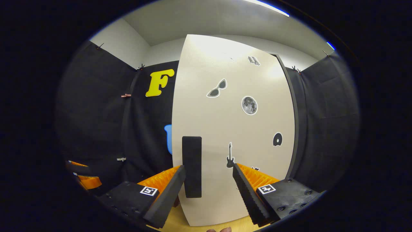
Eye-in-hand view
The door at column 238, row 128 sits 22.0 centimetres from the camera.
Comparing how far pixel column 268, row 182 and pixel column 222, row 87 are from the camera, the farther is pixel column 222, row 87.
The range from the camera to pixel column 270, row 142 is 23.3 centimetres.
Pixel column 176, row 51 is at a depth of 93.6 centimetres.
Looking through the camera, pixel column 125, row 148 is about 56.4 centimetres away.
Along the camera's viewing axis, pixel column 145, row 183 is 7.5 centimetres out.
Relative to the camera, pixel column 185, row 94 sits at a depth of 20.9 centimetres.
